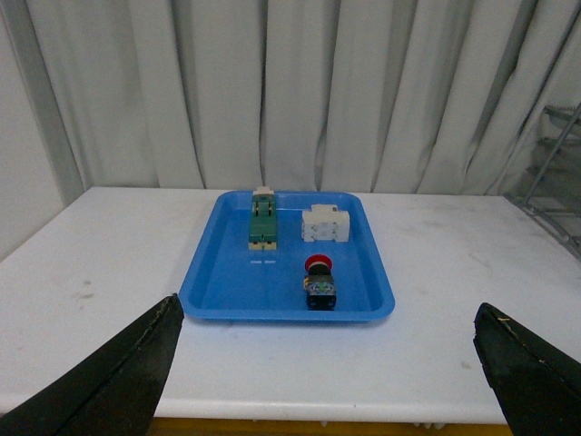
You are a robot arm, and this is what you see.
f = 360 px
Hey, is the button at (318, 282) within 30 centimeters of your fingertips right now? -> Nope
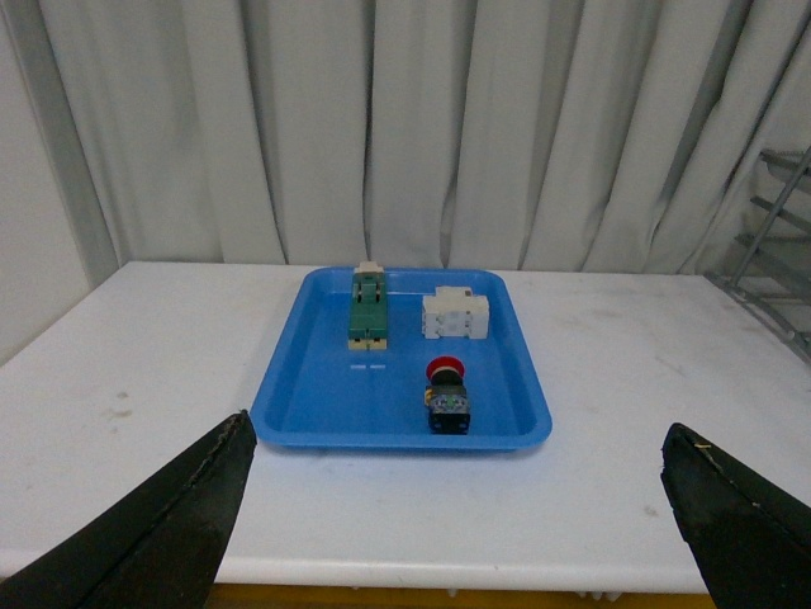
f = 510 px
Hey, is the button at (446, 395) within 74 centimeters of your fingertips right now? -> Yep
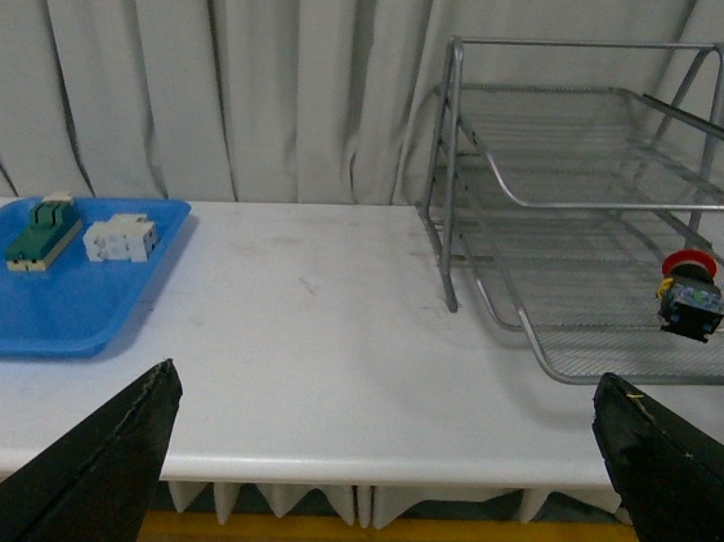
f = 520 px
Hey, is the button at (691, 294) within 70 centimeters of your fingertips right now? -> Yep
